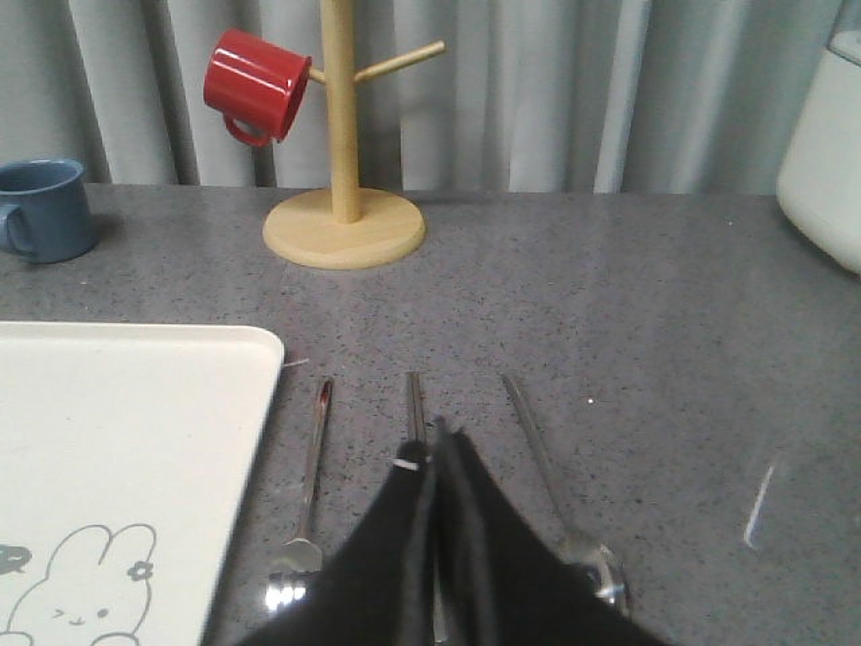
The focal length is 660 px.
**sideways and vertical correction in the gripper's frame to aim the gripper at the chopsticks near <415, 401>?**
1.2 centimetres to the left, 13.4 centimetres down

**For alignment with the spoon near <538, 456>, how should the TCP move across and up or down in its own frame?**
6.0 centimetres to the right, 14.5 centimetres down

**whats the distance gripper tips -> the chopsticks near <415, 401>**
30.8 centimetres

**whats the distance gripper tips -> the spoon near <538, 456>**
28.0 centimetres

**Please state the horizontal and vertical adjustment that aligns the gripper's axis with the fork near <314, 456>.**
6.9 centimetres to the left, 14.3 centimetres down

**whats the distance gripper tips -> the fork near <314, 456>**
27.9 centimetres

